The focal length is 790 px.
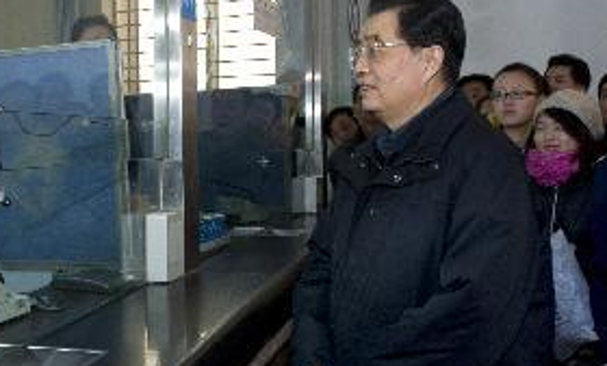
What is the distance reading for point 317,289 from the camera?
1595 millimetres

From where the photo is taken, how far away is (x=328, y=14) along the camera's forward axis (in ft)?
12.6

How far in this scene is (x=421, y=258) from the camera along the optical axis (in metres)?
1.36

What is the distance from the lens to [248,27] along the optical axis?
9.72 feet

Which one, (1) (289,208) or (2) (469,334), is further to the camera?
(1) (289,208)

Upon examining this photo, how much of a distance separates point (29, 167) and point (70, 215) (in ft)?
0.51

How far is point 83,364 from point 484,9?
416 centimetres

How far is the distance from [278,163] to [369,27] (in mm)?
1659

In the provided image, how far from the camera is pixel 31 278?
175 cm

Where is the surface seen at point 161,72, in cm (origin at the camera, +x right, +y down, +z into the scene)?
(-36, -28, 196)

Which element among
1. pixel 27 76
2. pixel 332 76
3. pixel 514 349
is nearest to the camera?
pixel 514 349

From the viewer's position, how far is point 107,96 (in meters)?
1.71

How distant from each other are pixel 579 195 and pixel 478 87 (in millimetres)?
1765

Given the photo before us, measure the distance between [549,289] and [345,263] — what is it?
1.17 feet

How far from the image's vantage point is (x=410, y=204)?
1378mm

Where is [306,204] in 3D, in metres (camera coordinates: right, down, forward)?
(0.01, 0.09, 3.38)

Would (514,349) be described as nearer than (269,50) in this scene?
Yes

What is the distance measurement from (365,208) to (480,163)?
0.22 m

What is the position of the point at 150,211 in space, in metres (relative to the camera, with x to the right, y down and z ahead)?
(-0.37, 0.07, 1.87)

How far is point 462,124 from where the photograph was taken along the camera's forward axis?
1425mm

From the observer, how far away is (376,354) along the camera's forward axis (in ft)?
4.29

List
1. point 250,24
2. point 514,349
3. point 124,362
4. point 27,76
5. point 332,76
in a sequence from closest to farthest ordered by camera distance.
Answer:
1. point 124,362
2. point 514,349
3. point 27,76
4. point 250,24
5. point 332,76

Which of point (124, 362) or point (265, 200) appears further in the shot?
point (265, 200)
